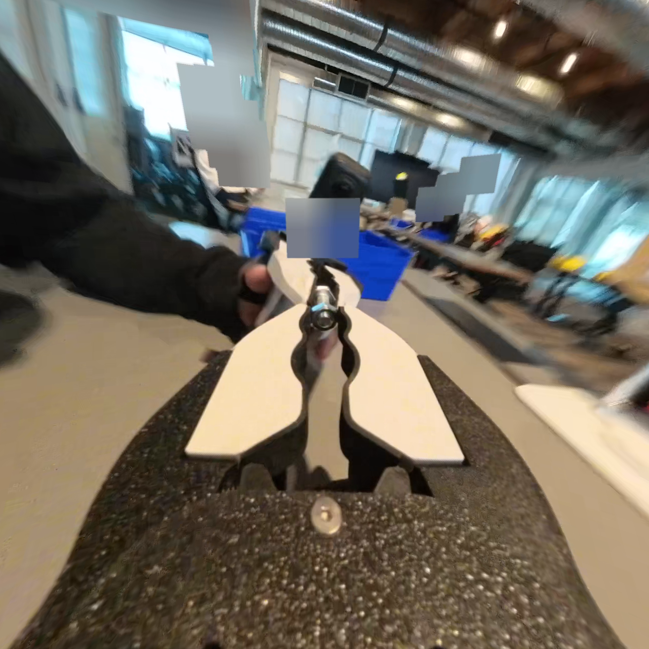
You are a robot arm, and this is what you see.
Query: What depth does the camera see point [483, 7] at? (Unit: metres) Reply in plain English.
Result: Its depth is about 3.18 meters.
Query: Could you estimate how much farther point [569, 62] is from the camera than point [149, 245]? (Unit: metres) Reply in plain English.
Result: About 3.27 meters further away.
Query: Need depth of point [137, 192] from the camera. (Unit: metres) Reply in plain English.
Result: 3.96 meters or so.
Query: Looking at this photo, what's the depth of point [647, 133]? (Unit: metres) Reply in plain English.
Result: Looks like 4.48 meters.
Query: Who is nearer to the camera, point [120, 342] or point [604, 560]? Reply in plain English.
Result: Pretty sure it's point [604, 560].
